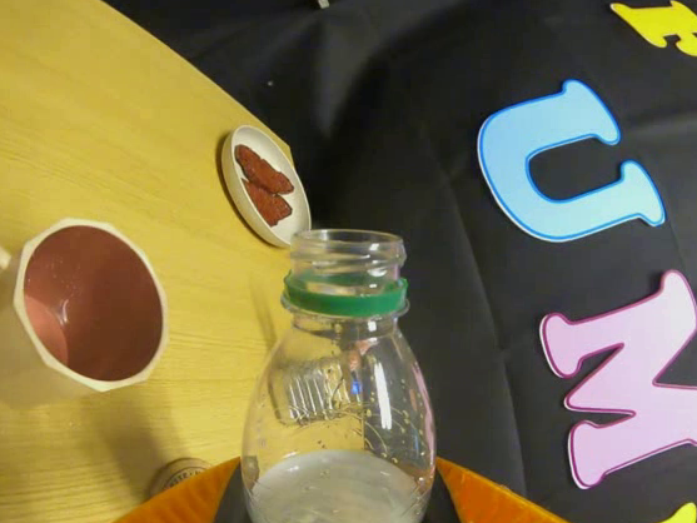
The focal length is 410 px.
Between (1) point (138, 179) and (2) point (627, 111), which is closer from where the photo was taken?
(1) point (138, 179)

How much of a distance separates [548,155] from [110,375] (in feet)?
2.392

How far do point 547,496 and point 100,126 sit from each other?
873mm

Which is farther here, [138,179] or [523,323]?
[523,323]

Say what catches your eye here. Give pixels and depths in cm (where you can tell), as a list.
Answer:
- beige mug (68,310): 20.0 cm
- clear plastic bottle (339,417)
- small white dish (264,184): 59.8 cm

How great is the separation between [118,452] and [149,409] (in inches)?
2.01

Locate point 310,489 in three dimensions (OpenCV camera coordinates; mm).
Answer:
(-10, 69, 92)

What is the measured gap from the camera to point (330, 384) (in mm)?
96

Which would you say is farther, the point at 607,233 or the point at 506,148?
the point at 506,148

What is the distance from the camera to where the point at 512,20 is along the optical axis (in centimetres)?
73.8

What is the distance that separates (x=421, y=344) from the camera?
650 millimetres

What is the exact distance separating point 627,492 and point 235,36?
138.8cm

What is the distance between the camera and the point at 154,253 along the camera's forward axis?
358 millimetres

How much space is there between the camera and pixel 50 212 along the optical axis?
0.844ft

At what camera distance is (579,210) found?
0.609 meters

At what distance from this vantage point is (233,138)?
0.569 metres

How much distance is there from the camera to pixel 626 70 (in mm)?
629

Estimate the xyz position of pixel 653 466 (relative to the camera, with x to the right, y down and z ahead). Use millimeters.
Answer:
(532, 384, 467)
